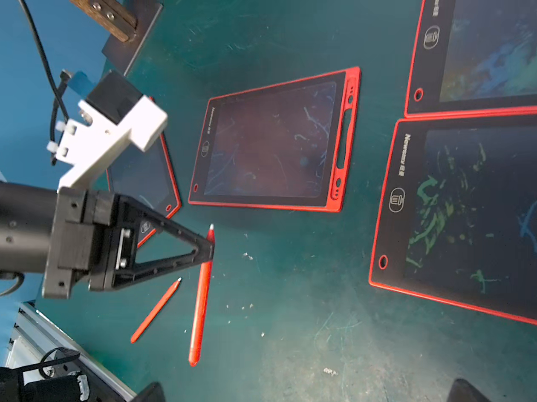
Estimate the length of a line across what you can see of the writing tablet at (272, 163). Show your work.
Actual size ~ 14.7 cm
Edge pixels: (270, 208), (277, 84)
Apparent size = sqrt((277 - 270)**2 + (208 - 84)**2) = 124 px
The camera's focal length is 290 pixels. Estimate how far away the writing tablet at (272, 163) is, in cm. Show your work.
Distance from the camera = focal length * actual size / apparent size = 290 * 14.7 / 124 = 34.4 cm
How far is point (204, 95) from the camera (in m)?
0.420
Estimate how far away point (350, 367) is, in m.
0.250
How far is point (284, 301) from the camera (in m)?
0.293
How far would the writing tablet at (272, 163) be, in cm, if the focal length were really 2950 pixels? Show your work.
Distance from the camera = focal length * actual size / apparent size = 2950 * 14.7 / 124 = 349.7 cm
